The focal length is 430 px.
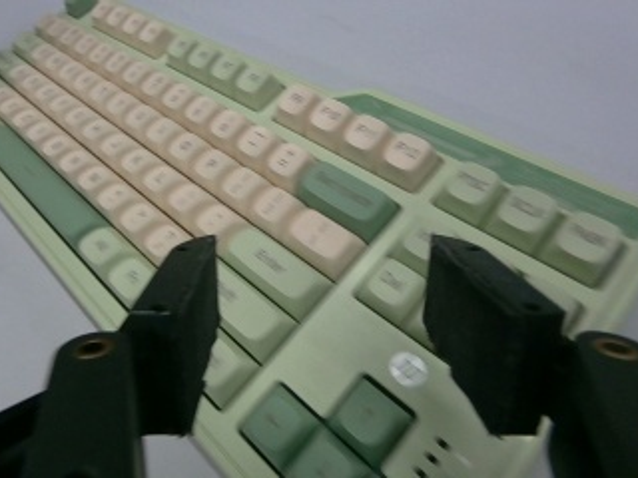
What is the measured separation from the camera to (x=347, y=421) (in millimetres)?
126

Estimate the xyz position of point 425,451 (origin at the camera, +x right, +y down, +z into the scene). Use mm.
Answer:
(29, 58, 121)

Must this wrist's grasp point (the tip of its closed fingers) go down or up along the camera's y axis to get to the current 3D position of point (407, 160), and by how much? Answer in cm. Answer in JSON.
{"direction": "up", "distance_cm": 3.6}

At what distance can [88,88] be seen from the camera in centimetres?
22.9

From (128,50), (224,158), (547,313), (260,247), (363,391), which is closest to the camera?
(547,313)

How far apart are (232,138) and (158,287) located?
123 millimetres

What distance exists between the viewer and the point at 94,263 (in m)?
0.165

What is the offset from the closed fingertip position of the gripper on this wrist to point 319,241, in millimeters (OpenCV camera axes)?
(0, -5, 42)

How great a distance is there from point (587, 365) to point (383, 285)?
0.259 feet

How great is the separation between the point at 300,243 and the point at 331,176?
30 mm

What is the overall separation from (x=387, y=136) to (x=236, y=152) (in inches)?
2.52

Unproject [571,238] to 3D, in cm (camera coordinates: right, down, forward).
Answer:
(7.7, 0.0, 13.9)

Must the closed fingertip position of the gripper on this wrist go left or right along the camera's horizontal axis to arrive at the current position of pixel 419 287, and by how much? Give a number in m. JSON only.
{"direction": "right", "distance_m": 0.032}

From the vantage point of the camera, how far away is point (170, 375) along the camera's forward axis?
69 mm

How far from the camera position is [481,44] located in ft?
0.843

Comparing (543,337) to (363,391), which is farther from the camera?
(363,391)

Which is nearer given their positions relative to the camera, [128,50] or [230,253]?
[230,253]

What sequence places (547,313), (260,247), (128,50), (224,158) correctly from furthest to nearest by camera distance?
(128,50) → (224,158) → (260,247) → (547,313)

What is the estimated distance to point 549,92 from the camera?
0.754ft

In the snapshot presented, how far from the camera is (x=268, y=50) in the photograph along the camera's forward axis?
11.07 inches

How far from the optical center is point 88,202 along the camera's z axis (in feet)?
0.626

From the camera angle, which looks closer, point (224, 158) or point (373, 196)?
point (373, 196)

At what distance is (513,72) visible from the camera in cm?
24.1

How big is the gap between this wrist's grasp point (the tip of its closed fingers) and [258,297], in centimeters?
4.2

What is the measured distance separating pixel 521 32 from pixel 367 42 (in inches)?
3.45

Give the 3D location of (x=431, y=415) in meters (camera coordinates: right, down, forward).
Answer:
(0.032, 0.050, 0.126)

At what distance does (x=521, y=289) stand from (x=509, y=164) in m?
0.102
